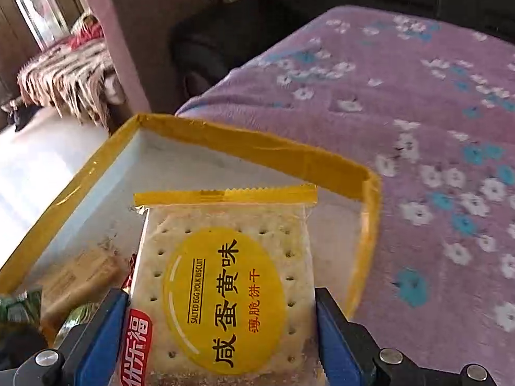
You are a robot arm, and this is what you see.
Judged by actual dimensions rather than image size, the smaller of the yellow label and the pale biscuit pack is the yellow label.
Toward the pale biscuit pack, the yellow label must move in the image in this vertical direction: down.
